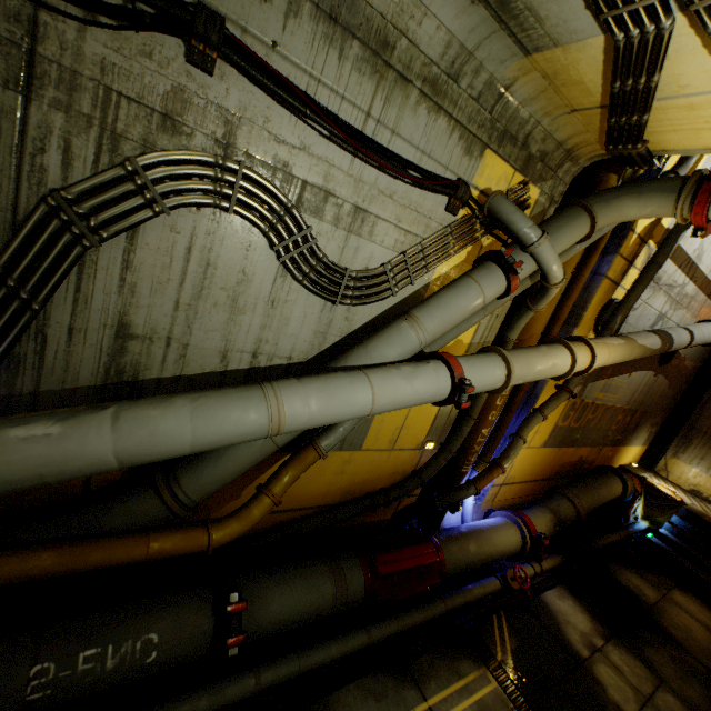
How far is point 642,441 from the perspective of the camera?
12883 millimetres

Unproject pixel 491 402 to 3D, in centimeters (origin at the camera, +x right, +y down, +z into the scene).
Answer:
(246, 85, 643)

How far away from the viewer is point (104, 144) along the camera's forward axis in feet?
8.84

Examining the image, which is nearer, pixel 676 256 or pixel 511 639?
pixel 511 639

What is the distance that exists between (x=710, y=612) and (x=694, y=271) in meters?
8.17

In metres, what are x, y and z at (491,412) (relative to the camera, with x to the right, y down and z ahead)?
(2.49, 1.05, 6.50)

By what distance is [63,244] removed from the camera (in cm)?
275

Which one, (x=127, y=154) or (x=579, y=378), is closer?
(x=127, y=154)

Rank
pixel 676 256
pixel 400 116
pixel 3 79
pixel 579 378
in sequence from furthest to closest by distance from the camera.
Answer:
pixel 676 256 > pixel 579 378 > pixel 400 116 > pixel 3 79

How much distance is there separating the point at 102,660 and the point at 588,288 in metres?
9.02

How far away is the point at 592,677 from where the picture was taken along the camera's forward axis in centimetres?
556

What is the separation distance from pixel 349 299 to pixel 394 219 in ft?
3.53

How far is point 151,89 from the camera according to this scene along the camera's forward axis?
270 cm

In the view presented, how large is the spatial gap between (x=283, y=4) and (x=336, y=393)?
324 cm

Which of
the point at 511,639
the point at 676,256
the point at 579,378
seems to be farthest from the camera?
the point at 676,256

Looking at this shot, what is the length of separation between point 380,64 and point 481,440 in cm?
589

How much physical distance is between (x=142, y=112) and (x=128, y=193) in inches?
24.1

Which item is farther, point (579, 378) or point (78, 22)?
point (579, 378)

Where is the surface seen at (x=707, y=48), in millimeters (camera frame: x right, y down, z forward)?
(2820, -2464, 2852)

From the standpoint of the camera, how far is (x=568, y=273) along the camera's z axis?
5.89 m

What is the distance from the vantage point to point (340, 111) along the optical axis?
3.41 metres

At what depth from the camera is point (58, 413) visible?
7.89 feet

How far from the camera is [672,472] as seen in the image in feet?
42.4
